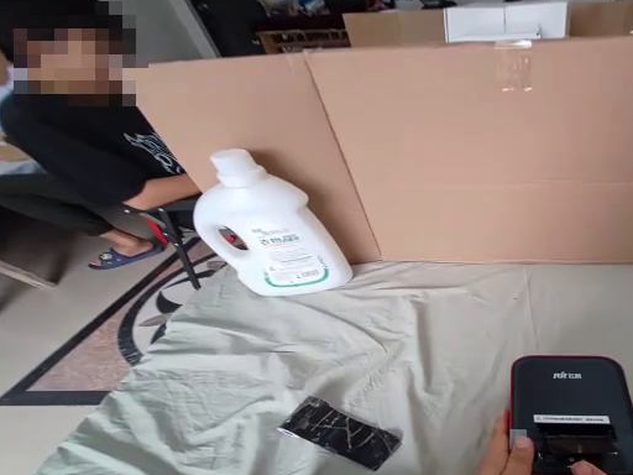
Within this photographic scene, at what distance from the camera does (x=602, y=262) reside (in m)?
0.58

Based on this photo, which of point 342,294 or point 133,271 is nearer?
point 342,294

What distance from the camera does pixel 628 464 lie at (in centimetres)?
21.4

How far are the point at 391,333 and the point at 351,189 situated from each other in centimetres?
31.7

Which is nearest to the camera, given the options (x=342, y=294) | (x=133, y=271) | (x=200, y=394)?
(x=200, y=394)

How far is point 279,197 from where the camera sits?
64.7cm

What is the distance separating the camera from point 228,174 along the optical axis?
64.4cm

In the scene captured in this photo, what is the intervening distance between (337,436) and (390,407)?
7.3 centimetres

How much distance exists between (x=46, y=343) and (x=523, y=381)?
1937 millimetres

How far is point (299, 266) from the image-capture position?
2.328ft

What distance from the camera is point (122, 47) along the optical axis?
5.323ft

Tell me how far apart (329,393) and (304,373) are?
0.06 meters

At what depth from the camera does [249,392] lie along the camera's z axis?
0.57 metres

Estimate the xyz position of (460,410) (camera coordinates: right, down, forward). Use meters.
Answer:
(0.157, 0.273, 0.414)

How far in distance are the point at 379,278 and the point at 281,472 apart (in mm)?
429

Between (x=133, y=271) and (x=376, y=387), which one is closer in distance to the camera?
(x=376, y=387)

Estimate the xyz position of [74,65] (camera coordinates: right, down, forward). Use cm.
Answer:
(-56.1, -55.8, 152.4)

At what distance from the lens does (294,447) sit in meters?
0.45

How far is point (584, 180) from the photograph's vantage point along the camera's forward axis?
518 mm

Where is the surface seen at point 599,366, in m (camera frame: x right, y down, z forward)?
(0.275, 0.165, 0.309)

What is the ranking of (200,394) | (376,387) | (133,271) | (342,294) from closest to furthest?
(376,387)
(200,394)
(342,294)
(133,271)

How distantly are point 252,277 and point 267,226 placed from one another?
14.2cm
